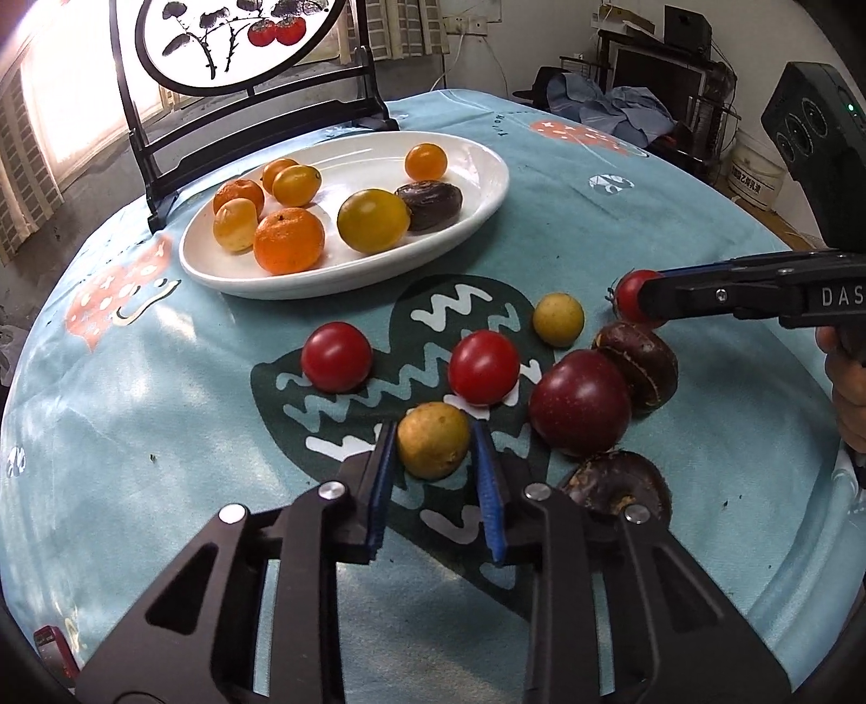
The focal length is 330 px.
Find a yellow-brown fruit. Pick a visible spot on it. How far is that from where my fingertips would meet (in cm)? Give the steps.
Where the fingertips would meet: pixel (432, 430), depth ≈ 13.1 cm
Yellow-brown fruit: pixel (433, 440), depth ≈ 10.7 cm
Ahead = object depth - fingertip depth = 10.7 - 13.1 = -2.4 cm
Right of the fingertips ≈ 0.0 cm
Down from the fingertips ≈ -0.3 cm
Total distance = √(ahead² + right² + down²) = √((-2.4)² + 0.0² + (-0.3)²) = 2.4 cm
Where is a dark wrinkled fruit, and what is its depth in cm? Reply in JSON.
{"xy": [428, 197], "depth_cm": 19.2}
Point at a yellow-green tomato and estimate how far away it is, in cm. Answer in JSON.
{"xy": [374, 220], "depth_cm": 17.3}
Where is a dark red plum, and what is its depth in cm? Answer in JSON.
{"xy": [579, 402], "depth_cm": 10.2}
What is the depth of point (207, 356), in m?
0.153
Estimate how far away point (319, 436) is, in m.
0.132
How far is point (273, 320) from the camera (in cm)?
17.3
